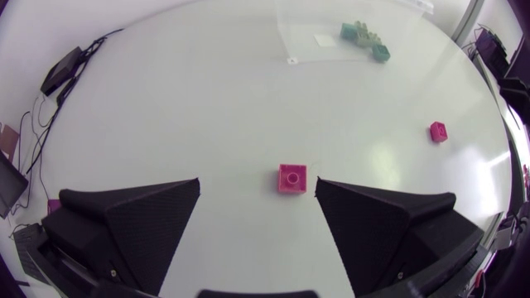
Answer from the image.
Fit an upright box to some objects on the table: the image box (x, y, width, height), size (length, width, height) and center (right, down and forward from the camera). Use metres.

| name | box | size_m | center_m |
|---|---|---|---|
| pink plastic block | [278, 164, 28, 30] | [0.033, 0.032, 0.022] | [0.031, 0.038, 0.221] |

